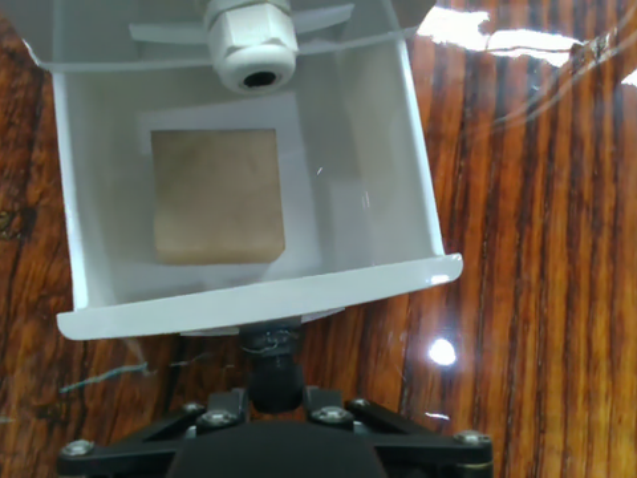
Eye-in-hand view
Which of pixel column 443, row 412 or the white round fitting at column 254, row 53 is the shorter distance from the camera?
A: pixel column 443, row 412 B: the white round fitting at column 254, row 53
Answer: B
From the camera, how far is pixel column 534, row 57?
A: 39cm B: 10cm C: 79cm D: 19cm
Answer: A
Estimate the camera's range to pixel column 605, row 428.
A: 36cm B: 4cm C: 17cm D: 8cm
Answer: A
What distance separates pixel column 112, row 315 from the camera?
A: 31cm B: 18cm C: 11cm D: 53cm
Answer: B
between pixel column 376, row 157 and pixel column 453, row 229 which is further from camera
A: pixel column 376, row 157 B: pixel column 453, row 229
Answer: B
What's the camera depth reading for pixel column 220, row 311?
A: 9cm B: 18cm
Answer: B
